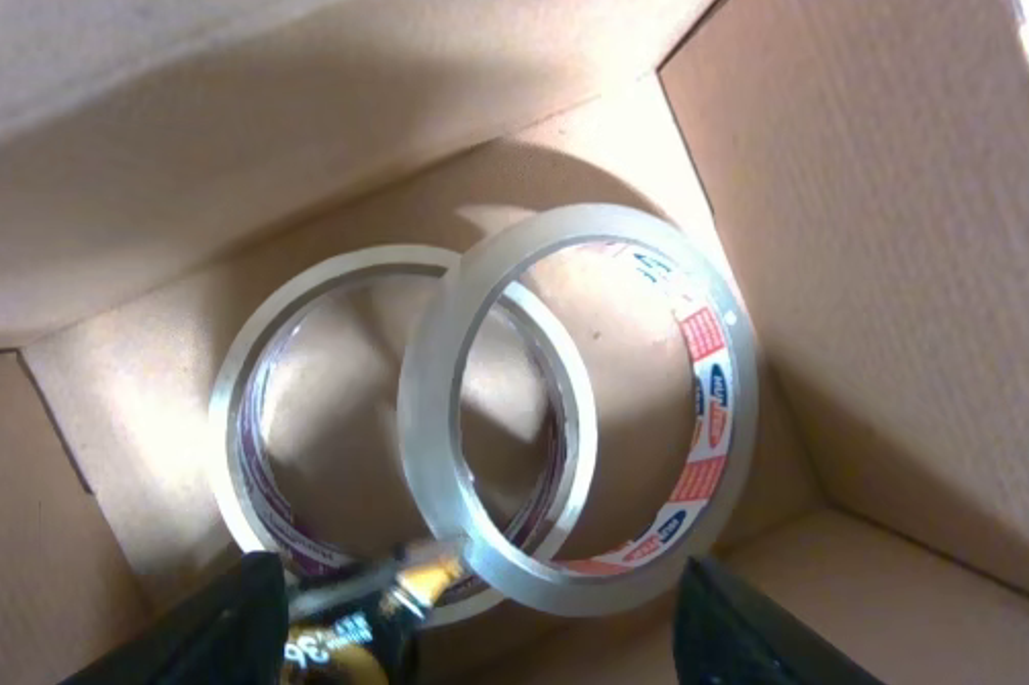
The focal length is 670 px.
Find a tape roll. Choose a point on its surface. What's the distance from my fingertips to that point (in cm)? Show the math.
Where the fingertips would meet: pixel (469, 589), depth: about 9.5 cm
Tape roll: pixel (600, 585), depth: about 14.7 cm
Forward = object depth - fingertip depth = 14.7 - 9.5 = 5.2 cm
Right of the fingertips: about 2.8 cm
Down from the fingertips: about 1.8 cm
Straight-line distance = sqrt(forward^2 + right^2 + down^2) = sqrt(5.2^2 + 2.8^2 + 1.8^2) = 6.2 cm
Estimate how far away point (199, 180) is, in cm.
11.6
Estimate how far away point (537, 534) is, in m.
0.16
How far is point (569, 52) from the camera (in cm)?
13.4
